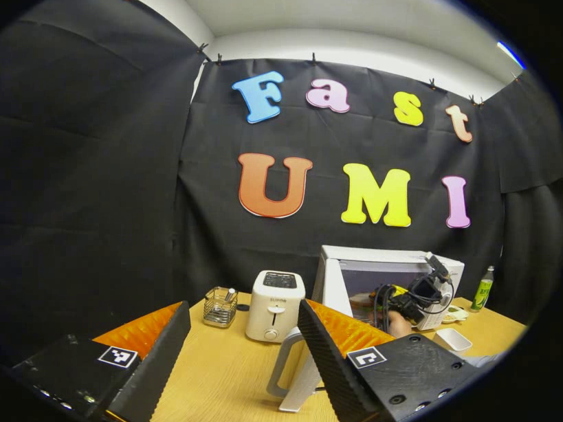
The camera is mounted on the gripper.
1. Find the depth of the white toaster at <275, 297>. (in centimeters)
45.2 centimetres.
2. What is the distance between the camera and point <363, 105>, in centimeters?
100.7 centimetres.
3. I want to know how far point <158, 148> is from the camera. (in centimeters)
73.7 centimetres.
